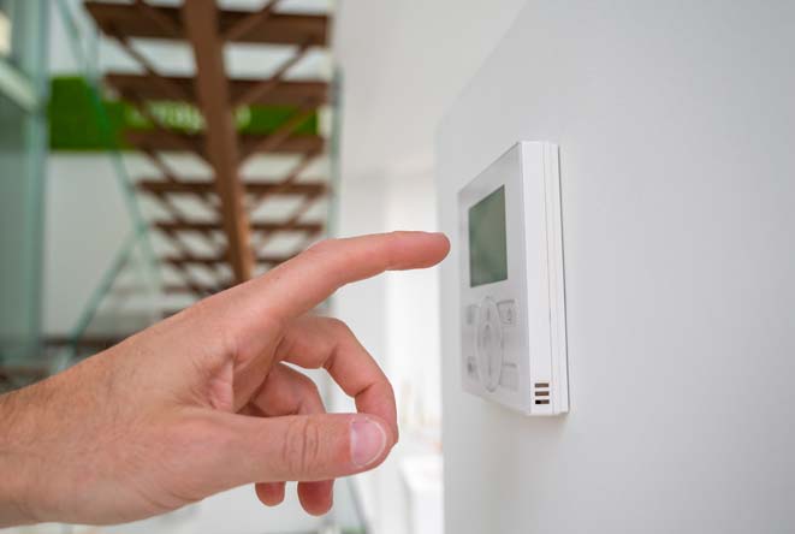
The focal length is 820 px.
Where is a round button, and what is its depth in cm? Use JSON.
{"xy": [490, 344], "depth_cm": 39.5}
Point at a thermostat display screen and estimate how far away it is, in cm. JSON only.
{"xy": [488, 239], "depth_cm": 40.5}
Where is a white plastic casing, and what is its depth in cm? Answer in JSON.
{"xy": [526, 294], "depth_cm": 35.0}
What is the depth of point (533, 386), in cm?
34.5
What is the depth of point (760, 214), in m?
0.251
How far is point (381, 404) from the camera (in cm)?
44.0
